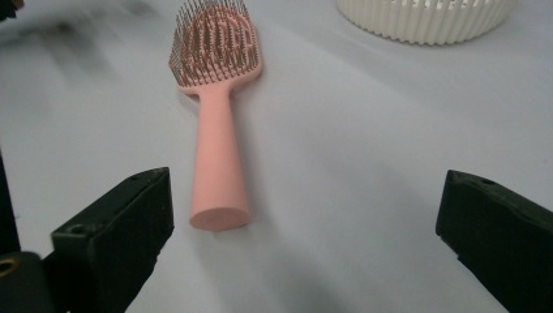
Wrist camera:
Prompt: Looking at this photo, would you say the spot at pixel (x=146, y=262) is nearer to the camera than the brush at (x=214, y=97)?
Response: Yes

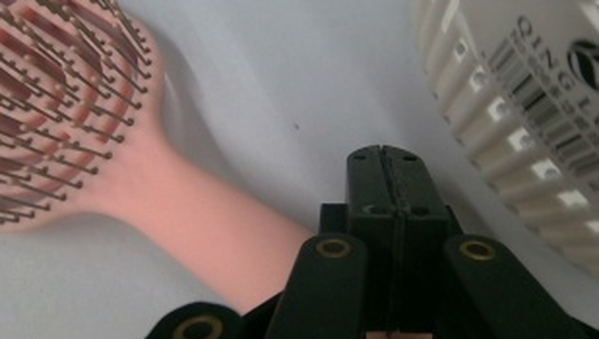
Prompt: Looking at this photo, would you say the spot at pixel (x=510, y=150) is nearer to the camera than the spot at pixel (x=231, y=111)?
Response: Yes

